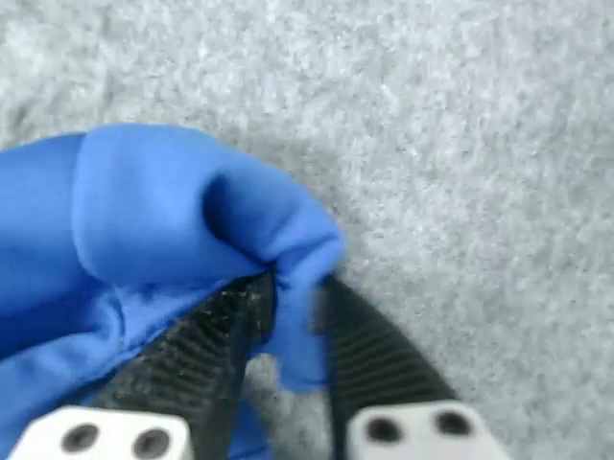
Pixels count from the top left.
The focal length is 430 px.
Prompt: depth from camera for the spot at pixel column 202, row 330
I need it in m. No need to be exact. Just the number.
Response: 0.10

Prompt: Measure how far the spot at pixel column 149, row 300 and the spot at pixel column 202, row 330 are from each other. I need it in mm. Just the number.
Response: 29

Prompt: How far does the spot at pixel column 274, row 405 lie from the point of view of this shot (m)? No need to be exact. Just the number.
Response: 0.14

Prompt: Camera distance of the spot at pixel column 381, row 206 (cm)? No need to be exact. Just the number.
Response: 13

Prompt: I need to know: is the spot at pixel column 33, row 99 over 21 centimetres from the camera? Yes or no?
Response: no

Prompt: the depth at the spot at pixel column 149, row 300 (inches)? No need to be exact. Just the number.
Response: 5

